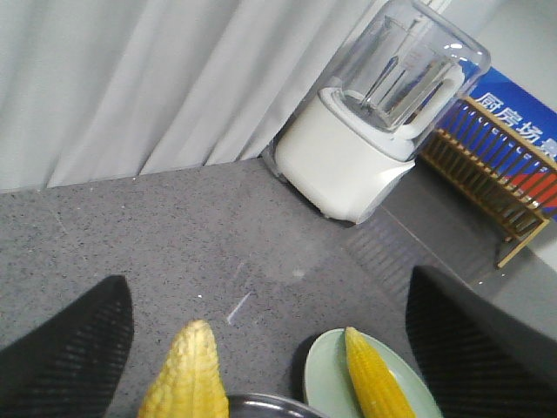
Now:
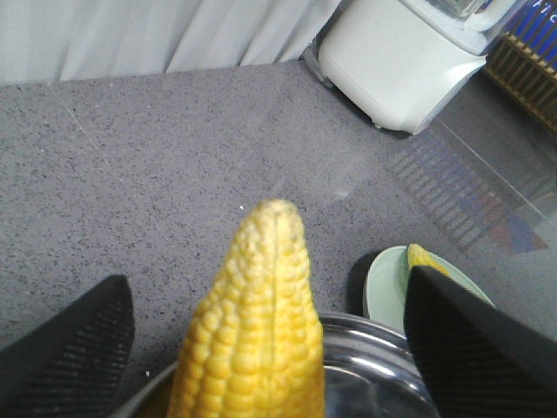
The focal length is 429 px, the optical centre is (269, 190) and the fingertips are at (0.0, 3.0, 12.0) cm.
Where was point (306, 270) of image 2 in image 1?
[216, 364]
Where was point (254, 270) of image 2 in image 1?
[181, 365]
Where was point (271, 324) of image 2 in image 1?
[191, 399]
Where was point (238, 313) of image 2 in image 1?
[171, 393]
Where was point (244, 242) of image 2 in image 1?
[177, 348]
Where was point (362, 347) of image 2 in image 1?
out of view
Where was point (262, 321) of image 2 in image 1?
[186, 397]
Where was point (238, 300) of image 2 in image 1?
[172, 384]
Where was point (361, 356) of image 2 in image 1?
out of view
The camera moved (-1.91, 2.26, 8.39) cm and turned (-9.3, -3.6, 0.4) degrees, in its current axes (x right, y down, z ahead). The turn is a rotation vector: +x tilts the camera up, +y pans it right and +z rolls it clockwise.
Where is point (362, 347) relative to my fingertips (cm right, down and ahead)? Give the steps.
Match in image 1: out of view, so can't triangulate
Depth by eye ~ 20.3 cm
Right of the camera = (x - centre x) * depth / focal length = (362 - 269) * 20.3 / 429 = 4.4 cm
Down from the camera = (y - centre y) * depth / focal length = (347 - 190) * 20.3 / 429 = 7.4 cm
Offset = (right, down, depth) - fingertips = (4.4, 7.4, 20.3) - (0.0, 3.0, 12.0) = (4.4, 4.4, 8.3) cm
Would closing now pinch that exact spot? no
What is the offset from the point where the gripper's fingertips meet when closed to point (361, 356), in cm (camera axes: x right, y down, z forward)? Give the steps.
Match in image 1: out of view, so can't triangulate
Depth by eye ~ 20.3 cm
Right of the camera = (x - centre x) * depth / focal length = (361 - 269) * 20.3 / 429 = 4.4 cm
Down from the camera = (y - centre y) * depth / focal length = (356 - 190) * 20.3 / 429 = 7.9 cm
Offset = (right, down, depth) - fingertips = (4.4, 7.9, 20.3) - (0.0, 3.0, 12.0) = (4.4, 4.9, 8.3) cm
Would closing now pinch that exact spot? no
